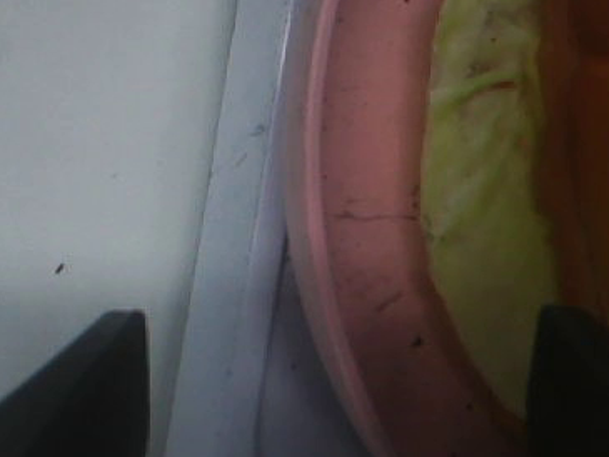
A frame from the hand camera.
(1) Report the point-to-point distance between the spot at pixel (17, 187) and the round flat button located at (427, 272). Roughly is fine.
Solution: Not found
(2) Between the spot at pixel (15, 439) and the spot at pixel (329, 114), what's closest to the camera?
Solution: The spot at pixel (15, 439)
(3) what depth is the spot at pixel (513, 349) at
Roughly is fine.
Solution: 8 in
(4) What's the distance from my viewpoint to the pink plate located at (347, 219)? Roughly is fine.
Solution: 7 in
